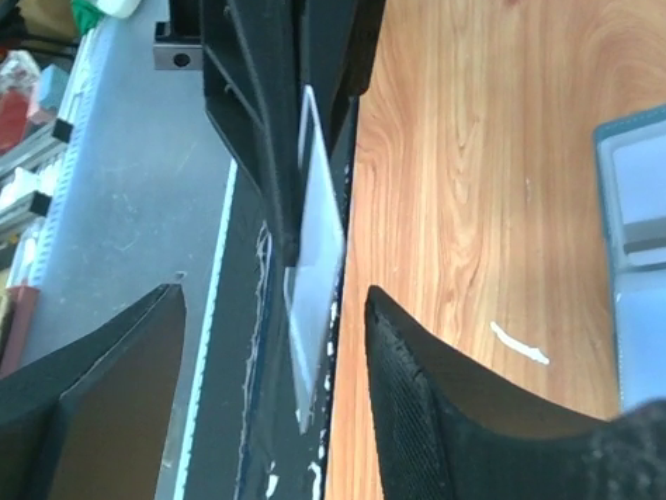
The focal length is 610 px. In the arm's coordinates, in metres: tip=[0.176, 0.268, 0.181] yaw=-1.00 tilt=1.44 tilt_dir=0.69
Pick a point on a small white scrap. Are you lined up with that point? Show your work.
Small white scrap: pixel (531, 353)
Going straight down, the gripper lands at: (319, 320)
Gap right in the picture ~ -0.001 m
Gap up in the picture ~ 0.028 m (as if seen from straight overhead; perspective puts the point's pixel below the landing spot)
Picture right, in the arm's axes = (cos(yaw), sin(yaw)) = (cos(-1.00), sin(-1.00)) = (0.540, -0.841)
Picture up, in the arm's axes = (-sin(yaw), cos(yaw)) = (0.841, 0.540)
Move = gap right * picture right + gap up * picture up = -0.001 * (0.540, -0.841) + 0.028 * (0.841, 0.540) = (0.023, 0.016) m
Target = tip + move = (0.176, 0.268) + (0.023, 0.016) = (0.199, 0.284) m
Length of the move = sqrt(0.023**2 + 0.016**2) = 0.028 m
Lined up (within 0.02 m)? 0.028 >= 0.02, so no
